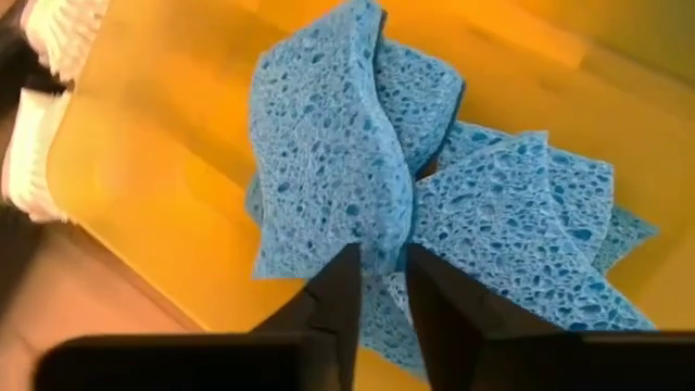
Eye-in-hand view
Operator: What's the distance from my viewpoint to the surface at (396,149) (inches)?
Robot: 4.6 inches.
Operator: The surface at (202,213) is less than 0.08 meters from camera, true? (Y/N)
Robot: N.
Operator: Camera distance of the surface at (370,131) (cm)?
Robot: 11.7 centimeters.
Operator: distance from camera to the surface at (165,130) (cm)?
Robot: 21.3 centimeters.
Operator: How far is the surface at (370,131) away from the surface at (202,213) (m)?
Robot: 0.136 meters.
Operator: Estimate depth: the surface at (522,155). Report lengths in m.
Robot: 0.115 meters.
